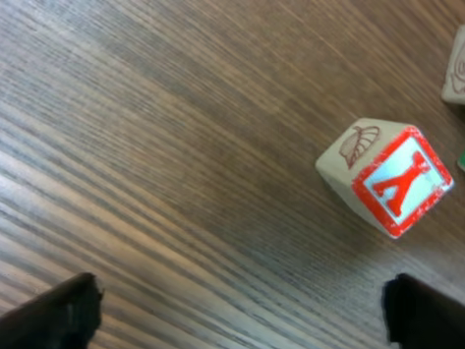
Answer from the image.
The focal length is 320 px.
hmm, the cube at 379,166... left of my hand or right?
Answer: right
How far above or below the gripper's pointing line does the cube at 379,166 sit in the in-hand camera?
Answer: 3.1 centimeters up in the tool frame.
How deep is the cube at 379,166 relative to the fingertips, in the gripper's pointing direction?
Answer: Around 2.2 centimeters to go.
